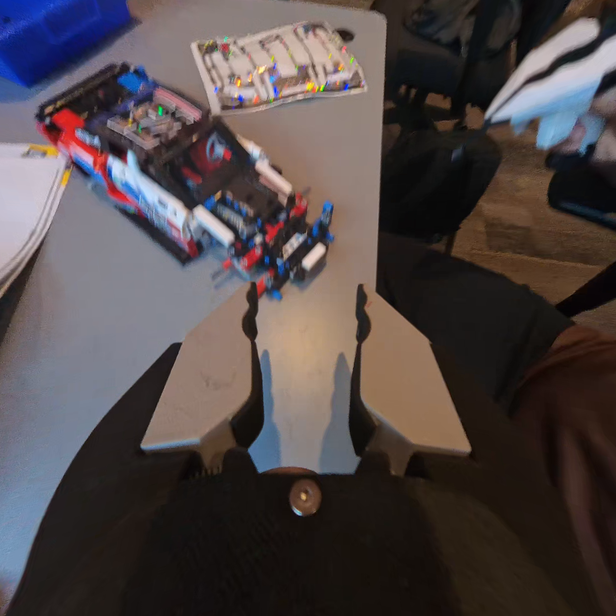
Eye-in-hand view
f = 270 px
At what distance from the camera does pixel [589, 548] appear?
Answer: 18.6cm
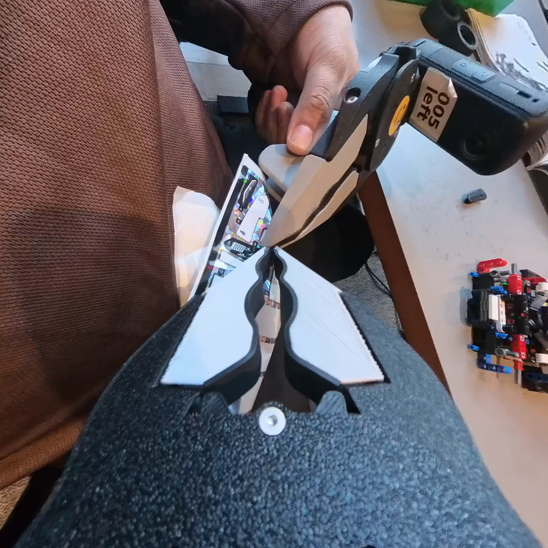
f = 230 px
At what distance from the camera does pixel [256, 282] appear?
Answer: 10.3cm
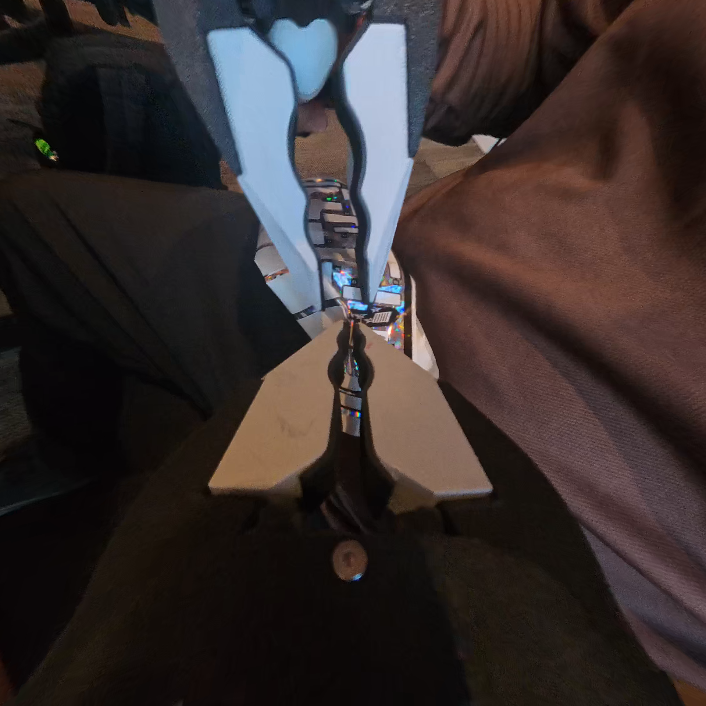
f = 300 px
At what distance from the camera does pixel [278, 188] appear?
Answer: 11.7cm
